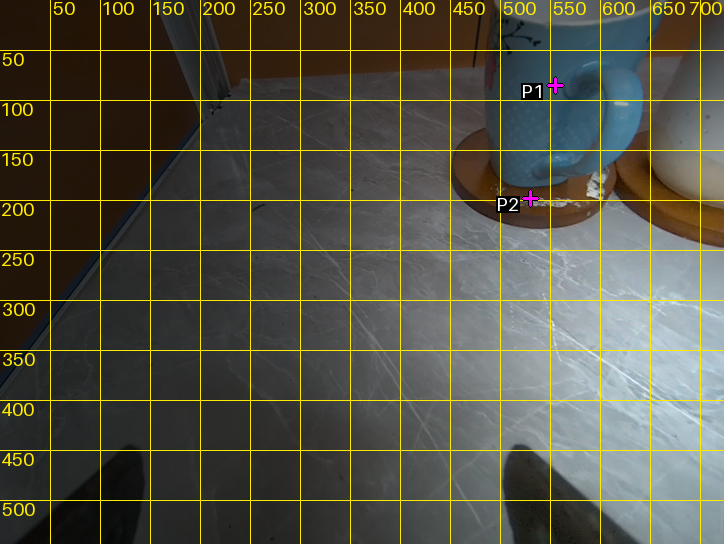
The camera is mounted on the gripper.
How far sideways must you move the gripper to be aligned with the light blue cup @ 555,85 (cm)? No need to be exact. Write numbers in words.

twelve centimetres right

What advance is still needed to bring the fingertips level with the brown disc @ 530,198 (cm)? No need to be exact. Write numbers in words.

eighteen centimetres

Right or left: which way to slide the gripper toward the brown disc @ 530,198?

right

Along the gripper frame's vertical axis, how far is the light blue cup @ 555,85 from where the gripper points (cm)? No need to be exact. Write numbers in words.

seven centimetres up

